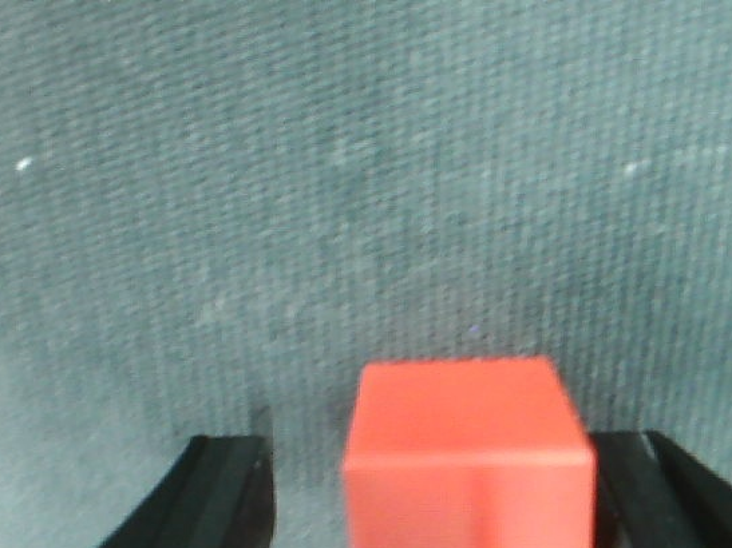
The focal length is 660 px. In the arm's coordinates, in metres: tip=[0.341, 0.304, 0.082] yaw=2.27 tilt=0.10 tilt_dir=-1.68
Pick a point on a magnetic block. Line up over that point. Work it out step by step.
Magnetic block: pixel (466, 488)
Where the gripper would land: (419, 463)
Offset right in the image: about 0.008 m
Offset up in the image: about 0.011 m (as if seen from straight overhead; perspective puts the point's pixel below the landing spot)
Image right, in the arm's axes = (cos(yaw), sin(yaw)) = (cos(2.27), sin(2.27)) = (-0.644, 0.765)
Image up, in the arm's axes = (-sin(yaw), cos(yaw)) = (-0.765, -0.644)
Move = offset right * image right + offset up * image up = 0.008 * (-0.644, 0.765) + 0.011 * (-0.765, -0.644) = (-0.014, -0.001) m
New position = tip + move = (0.341, 0.304) + (-0.014, -0.001) = (0.327, 0.303) m
Length of the move = sqrt((-0.014)^2 + (-0.001)^2) = 0.014 m
Lined up before the move (within 0.02 m)? 0.014 < 0.02, so yes
